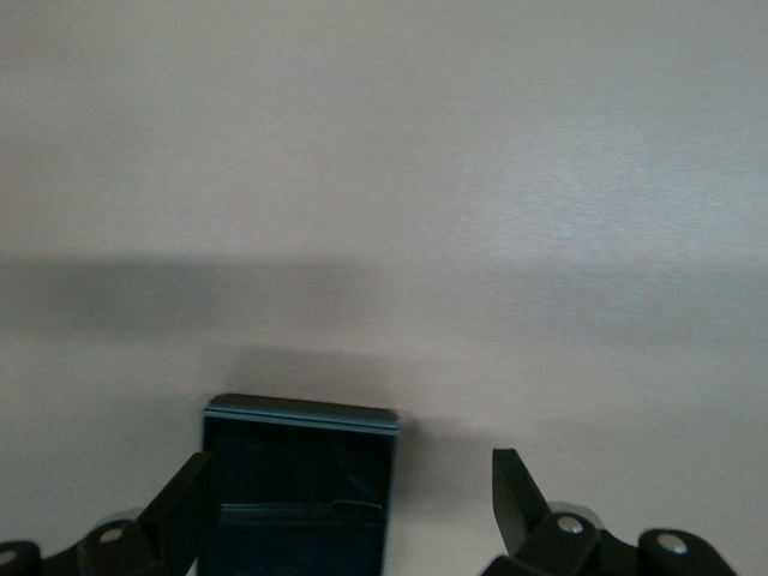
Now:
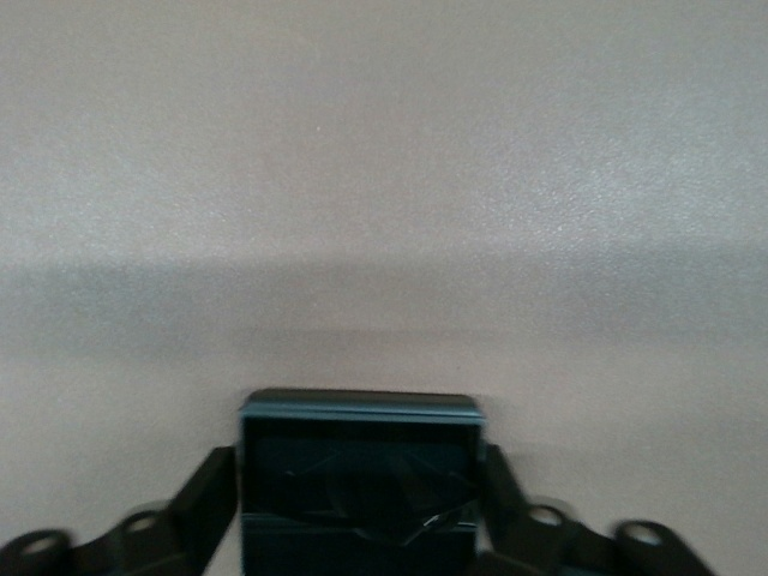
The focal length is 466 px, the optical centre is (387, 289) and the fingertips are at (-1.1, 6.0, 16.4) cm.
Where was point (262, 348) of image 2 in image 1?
[228, 351]
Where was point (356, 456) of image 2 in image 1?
[295, 451]
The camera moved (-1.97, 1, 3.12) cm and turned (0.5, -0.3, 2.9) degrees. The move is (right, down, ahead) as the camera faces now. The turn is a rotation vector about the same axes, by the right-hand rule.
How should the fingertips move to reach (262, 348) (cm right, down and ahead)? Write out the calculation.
In image 1: (228, 351)
Lens distortion: small
Without the rotation = (228, 351) rotated by (-0.5, 0.3, -2.9) degrees = (234, 363)
Parallax in x = 234 - 262 = -28 px
Pixels from centre = 234 - 387 = -153 px
Depth = (focal length * move right - pixels from centre * move ahead) / parallax = (466 * (-1.97) - (-153) * 3.12) / (-28) = (-918.02 - (-477.36)) / (-28) = -440.66 / (-28) = 15.7 cm
Right of the camera = (x - centre x) * depth / focal length = (262 - 387) * 15.7 / 466 = -4.2 cm
Down from the camera = (y - centre y) * depth / focal length = (348 - 289) * 15.7 / 466 = 2.0 cm
Offset = (right, down, depth) - fingertips = (-4.2, 2.0, 15.7) - (-1.1, 6.0, 16.4) = (-3.1, -4.0, -0.7) cm
Would the fingertips close on that exact spot? no
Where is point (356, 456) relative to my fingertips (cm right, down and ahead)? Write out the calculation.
In image 1: (295, 451)
Lens distortion: small
Without the rotation = (295, 451) rotated by (-0.5, 0.3, -2.9) degrees = (306, 460)
Parallax in x = 306 - 356 = -50 px
Pixels from centre = 306 - 387 = -81 px
Depth = (focal length * move right - pixels from centre * move ahead) / parallax = (466 * (-1.97) - (-81) * 3.12) / (-50) = (-918.02 - (-252.72)) / (-50) = -665.3 / (-50) = 13.3 cm
Right of the camera = (x - centre x) * depth / focal length = (356 - 387) * 13.3 / 466 = -0.9 cm
Down from the camera = (y - centre y) * depth / focal length = (456 - 289) * 13.3 / 466 = 4.8 cm
Offset = (right, down, depth) - fingertips = (-0.9, 4.8, 13.3) - (-1.1, 6.0, 16.4) = (0.2, -1.2, -3.1) cm
Would the fingertips close on that exact spot? maybe
